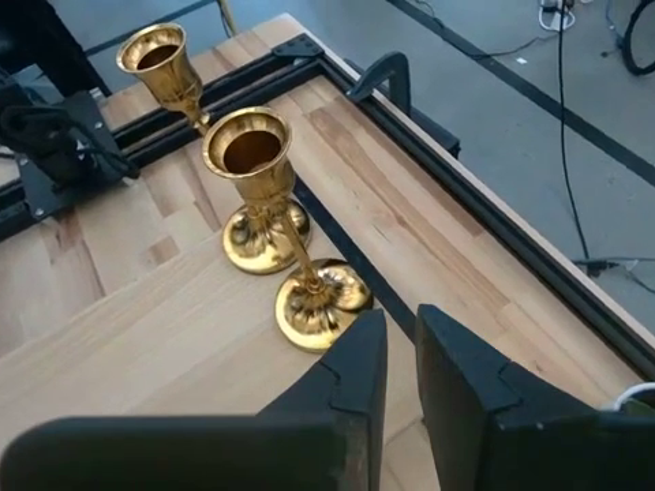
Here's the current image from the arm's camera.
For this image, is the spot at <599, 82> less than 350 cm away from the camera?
yes
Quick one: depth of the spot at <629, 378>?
36.8 cm
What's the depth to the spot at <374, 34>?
209.3 cm
